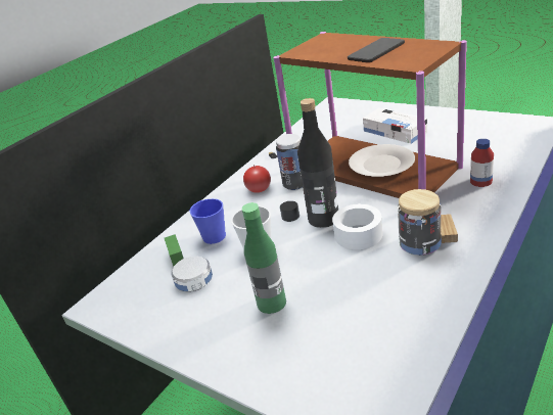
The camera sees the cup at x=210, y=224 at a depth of 123.8 cm.
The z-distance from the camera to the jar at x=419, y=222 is 107.2 cm.
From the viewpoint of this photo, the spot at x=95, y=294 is 119.0 cm away.
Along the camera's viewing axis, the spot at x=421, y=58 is 116.2 cm out.
